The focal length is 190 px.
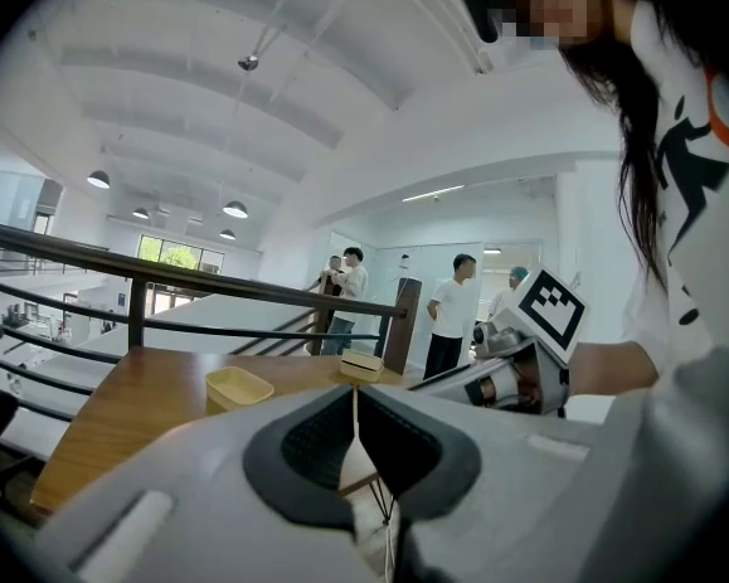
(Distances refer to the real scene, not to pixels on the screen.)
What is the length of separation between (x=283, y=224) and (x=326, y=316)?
8.710ft

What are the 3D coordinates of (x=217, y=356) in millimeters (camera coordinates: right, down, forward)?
(-507, 230, 535)

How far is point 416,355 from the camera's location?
130.75 inches

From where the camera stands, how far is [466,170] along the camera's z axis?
1.20 m

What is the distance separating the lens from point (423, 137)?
4.907 ft

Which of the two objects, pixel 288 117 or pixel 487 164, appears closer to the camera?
pixel 487 164

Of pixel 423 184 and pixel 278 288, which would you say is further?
pixel 423 184

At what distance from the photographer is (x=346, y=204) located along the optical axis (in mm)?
2256

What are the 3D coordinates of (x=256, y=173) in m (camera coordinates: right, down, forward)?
(-2.331, -2.590, 3.367)

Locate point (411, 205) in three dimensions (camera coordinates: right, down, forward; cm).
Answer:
(99.1, -179.8, 375.5)

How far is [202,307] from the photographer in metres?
1.60

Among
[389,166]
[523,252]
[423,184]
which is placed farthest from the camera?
[523,252]

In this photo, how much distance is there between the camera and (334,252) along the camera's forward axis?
3764 millimetres

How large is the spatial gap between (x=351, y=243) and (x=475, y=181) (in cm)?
300.5

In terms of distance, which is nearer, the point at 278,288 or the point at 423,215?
the point at 278,288

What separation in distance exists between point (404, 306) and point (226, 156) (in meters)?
4.38

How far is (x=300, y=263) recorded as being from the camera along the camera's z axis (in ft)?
10.94

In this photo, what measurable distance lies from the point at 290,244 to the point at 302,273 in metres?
0.98

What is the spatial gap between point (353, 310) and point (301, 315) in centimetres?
147.8

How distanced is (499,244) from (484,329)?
3.25 metres

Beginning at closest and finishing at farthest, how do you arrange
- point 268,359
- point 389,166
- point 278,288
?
point 268,359 → point 278,288 → point 389,166

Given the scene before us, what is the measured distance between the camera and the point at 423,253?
11.607ft

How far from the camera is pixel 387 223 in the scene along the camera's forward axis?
422.2 cm
